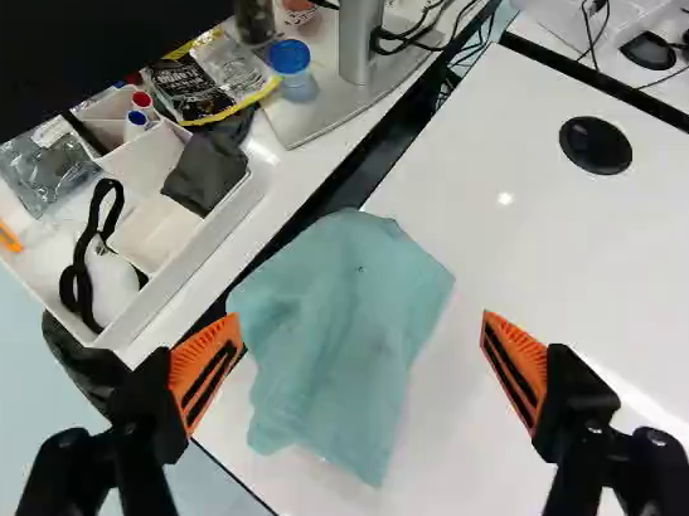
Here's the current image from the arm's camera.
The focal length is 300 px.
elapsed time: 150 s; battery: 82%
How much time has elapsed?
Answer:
150 s
How far does pixel (660, 458) lie from the point of view of this shot?
Answer:
3.5 inches.
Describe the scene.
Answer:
A crumpled teal cloth lies on a white tabletop between two orange and black gripper fingers. To the upper left is a white tray holding assorted small items, near a silver stand and some packets. Black cables run along the top of the view.
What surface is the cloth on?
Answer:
It is lying on a glossy white tabletop.
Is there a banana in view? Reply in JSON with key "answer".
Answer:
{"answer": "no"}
